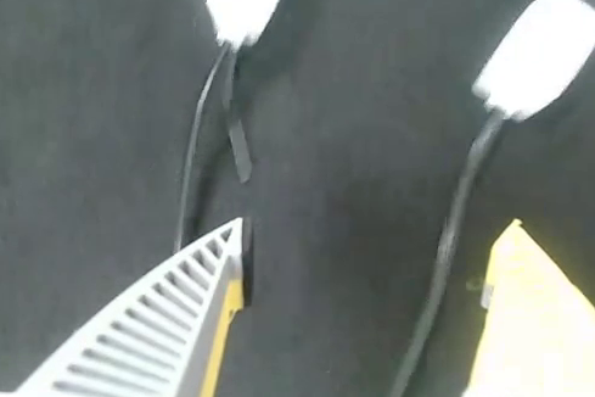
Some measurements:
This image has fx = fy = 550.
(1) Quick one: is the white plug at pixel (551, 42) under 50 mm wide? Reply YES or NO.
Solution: YES.
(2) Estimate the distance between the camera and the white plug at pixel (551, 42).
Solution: Roughly 244 mm.
